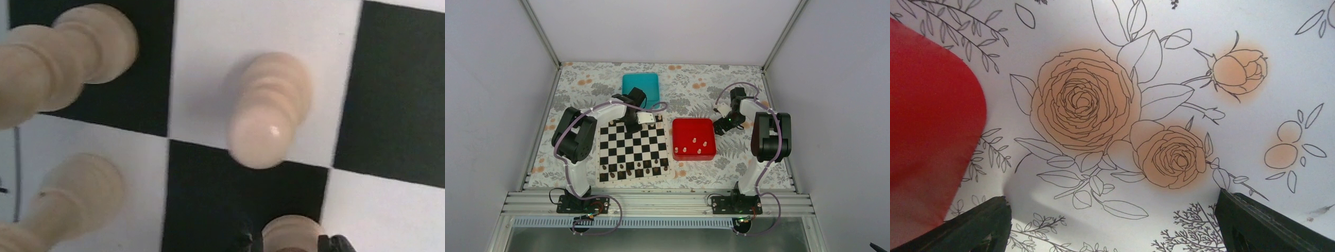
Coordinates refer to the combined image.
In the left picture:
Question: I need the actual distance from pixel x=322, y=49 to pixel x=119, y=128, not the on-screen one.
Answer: I'd say 50mm.

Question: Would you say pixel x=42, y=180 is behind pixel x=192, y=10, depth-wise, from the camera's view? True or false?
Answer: true

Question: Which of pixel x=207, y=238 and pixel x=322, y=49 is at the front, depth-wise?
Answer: Going with pixel x=322, y=49.

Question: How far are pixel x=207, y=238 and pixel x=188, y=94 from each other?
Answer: The distance is about 36mm.

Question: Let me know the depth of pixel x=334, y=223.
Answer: Roughly 105mm from the viewpoint.

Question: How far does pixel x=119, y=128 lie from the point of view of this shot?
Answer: Somewhere near 109mm.

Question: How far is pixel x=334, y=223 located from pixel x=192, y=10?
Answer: My estimate is 57mm.

